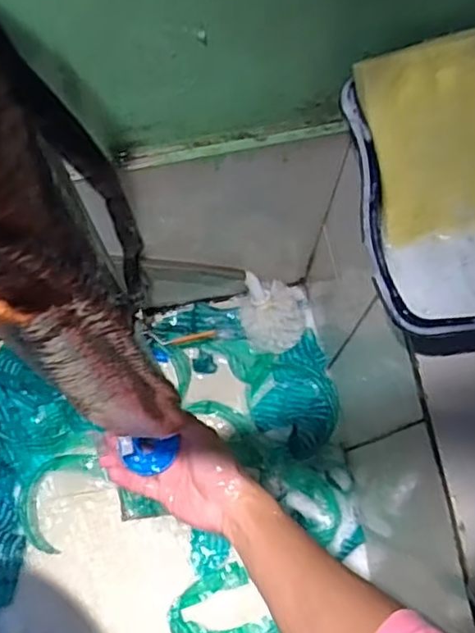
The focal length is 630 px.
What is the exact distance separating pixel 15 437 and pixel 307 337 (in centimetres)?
40.7

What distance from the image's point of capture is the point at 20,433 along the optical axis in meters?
0.796

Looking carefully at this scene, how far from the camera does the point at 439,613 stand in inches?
28.78

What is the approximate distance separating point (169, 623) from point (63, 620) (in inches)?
5.36

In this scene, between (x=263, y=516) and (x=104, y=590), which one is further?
(x=104, y=590)

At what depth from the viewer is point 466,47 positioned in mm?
447

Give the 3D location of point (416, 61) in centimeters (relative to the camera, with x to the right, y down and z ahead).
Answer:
(12.0, -17.1, 44.9)

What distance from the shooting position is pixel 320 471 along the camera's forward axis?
0.805 m

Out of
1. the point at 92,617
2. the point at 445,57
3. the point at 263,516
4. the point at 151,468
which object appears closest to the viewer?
the point at 445,57

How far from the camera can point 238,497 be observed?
52.2 cm

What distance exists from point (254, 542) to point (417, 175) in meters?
0.303

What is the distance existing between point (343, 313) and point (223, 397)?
19.6 centimetres

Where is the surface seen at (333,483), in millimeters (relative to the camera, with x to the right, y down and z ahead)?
(124, 215, 800)

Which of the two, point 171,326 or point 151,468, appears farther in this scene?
point 171,326

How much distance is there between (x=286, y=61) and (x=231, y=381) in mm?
408

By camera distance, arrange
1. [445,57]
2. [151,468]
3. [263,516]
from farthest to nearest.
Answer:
[151,468] > [263,516] > [445,57]

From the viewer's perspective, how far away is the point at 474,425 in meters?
0.573

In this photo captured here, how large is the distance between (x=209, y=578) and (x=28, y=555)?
236mm

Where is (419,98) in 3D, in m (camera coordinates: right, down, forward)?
(0.124, -0.148, 0.454)

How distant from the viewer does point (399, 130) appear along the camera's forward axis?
459 mm

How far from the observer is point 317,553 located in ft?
1.520

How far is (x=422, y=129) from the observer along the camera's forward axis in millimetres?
460
